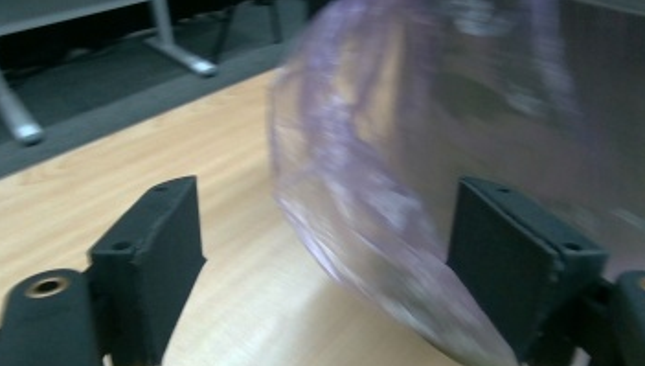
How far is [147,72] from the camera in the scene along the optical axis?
5.837 ft

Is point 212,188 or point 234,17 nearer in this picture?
point 212,188

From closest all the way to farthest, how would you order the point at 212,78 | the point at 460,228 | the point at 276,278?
the point at 460,228
the point at 276,278
the point at 212,78

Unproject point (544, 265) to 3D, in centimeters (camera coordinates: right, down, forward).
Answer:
(4.1, 1.5, 7.5)

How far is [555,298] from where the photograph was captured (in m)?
0.075

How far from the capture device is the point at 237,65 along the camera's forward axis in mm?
1888

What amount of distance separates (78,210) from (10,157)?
1.335m

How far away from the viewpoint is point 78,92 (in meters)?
1.615

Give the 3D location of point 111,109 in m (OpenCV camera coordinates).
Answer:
(-0.842, -0.293, 1.542)

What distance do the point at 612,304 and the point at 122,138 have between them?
14.75 inches

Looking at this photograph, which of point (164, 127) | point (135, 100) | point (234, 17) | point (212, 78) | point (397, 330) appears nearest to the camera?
point (397, 330)

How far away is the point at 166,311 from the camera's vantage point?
8.1 centimetres

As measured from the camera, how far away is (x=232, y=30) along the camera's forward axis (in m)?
2.186

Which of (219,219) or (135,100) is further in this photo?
(135,100)

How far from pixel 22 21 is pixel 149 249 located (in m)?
1.870

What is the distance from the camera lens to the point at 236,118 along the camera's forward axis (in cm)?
39.6

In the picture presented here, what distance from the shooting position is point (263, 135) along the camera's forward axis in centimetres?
37.7

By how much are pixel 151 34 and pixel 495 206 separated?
2.291 meters

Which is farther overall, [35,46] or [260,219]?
[35,46]

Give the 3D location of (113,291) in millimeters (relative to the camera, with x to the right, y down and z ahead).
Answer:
(-39, 20, 70)

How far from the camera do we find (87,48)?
185.2 centimetres

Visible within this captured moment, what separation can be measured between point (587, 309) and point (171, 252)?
8.1 centimetres

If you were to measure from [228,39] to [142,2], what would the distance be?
1.475 ft
